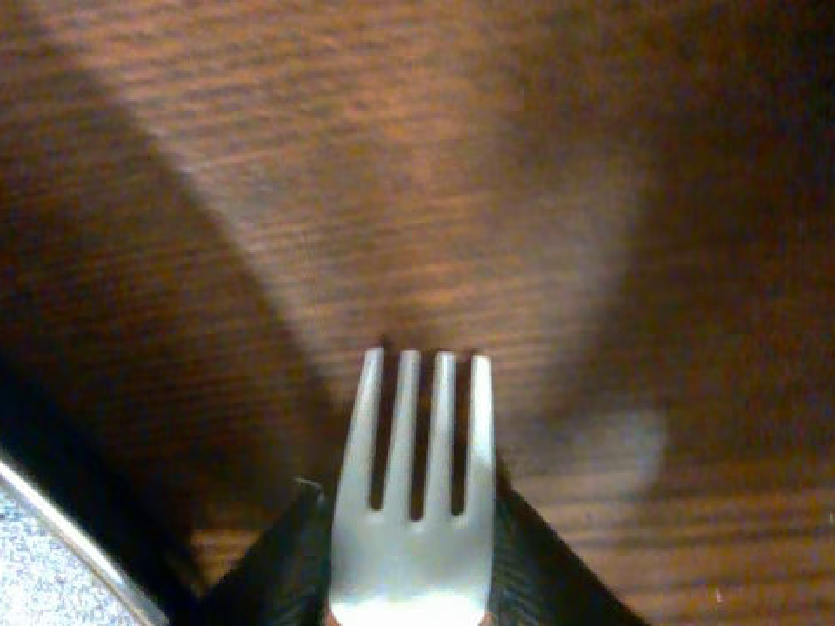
### How far would my fingertips travel in a straight line to get to the white plastic fork (centimetres)? Digits only.
1.5

